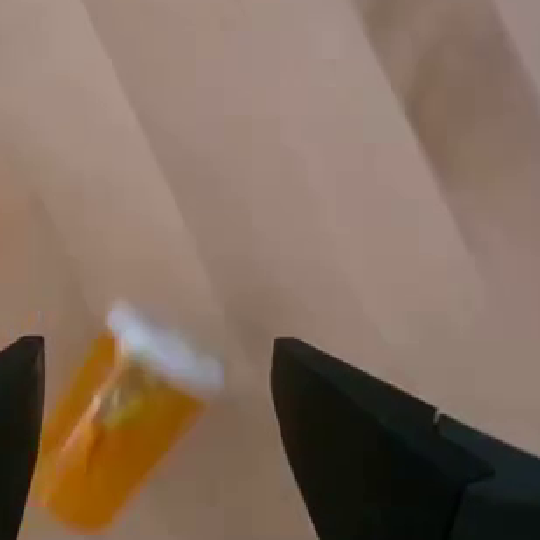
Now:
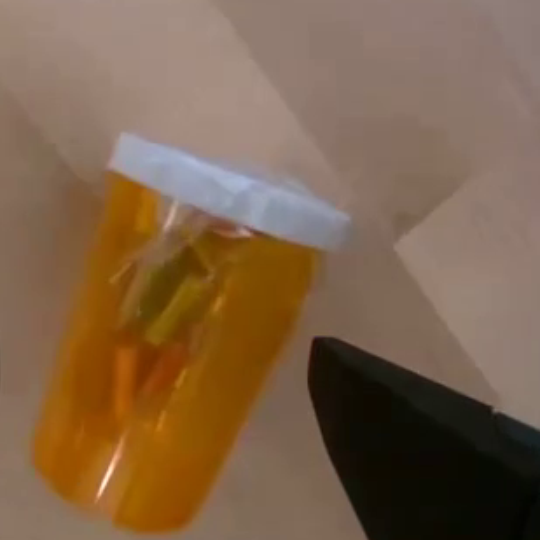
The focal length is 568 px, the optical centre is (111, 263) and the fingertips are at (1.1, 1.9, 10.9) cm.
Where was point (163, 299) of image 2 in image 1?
[117, 403]
